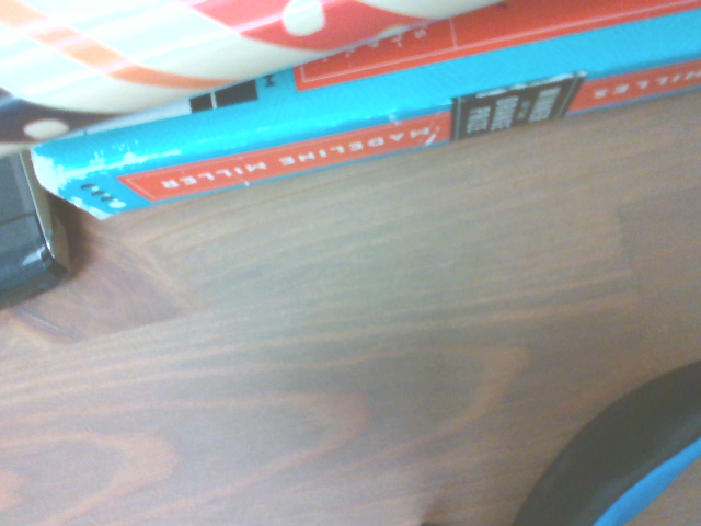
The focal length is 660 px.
<question>Need to know the nearer one: pixel (441, 331) or the blue book at (328, 125). Use a full sentence.</question>
<answer>Pixel (441, 331) and the blue book at (328, 125) differ in depth, and the closer of them is the blue book at (328, 125).</answer>
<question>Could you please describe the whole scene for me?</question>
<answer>A brown wooden surface fills most of the view, with a worn blue and red book along the top and a glossy, colourfully patterned item above it. Part of a dark object shows at the left edge, and a curved black and blue object is in the bottom right corner.</answer>
<question>The spot at (619, 466) and the blue book at (328, 125): distance? Use millimetres. Use a full sentence.</question>
<answer>The 3D distance between the spot at (619, 466) and the blue book at (328, 125) comes to 85 millimetres.</answer>
<question>Guess how far pixel (513, 54) is from the lens. Use millimetres. Use a full sentence.</question>
<answer>The estimated depth of pixel (513, 54) from the camera is 117 millimetres.</answer>
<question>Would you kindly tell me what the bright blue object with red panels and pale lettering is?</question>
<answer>It is a book, seen from its spine.</answer>
<question>Please identify which of pixel (18, 30) and pixel (356, 433) is nearest the camera. Use a full sentence.</question>
<answer>In the comparison between pixel (18, 30) and pixel (356, 433), the closer to the camera is pixel (18, 30).</answer>
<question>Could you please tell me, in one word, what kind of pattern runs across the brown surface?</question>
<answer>Woodgrain</answer>
